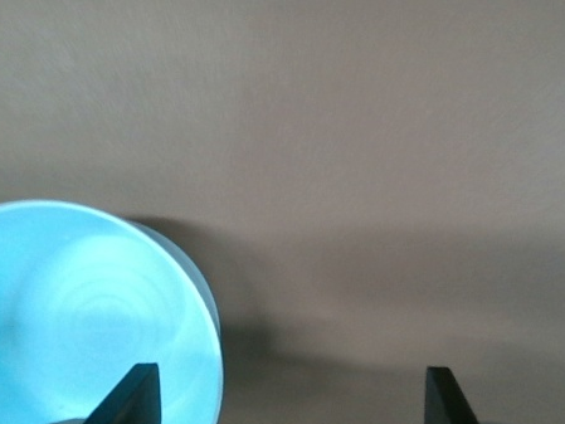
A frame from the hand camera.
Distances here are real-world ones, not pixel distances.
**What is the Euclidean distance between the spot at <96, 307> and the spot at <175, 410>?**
about 5 cm

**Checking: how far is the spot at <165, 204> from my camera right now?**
about 21 cm

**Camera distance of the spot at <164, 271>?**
about 21 cm

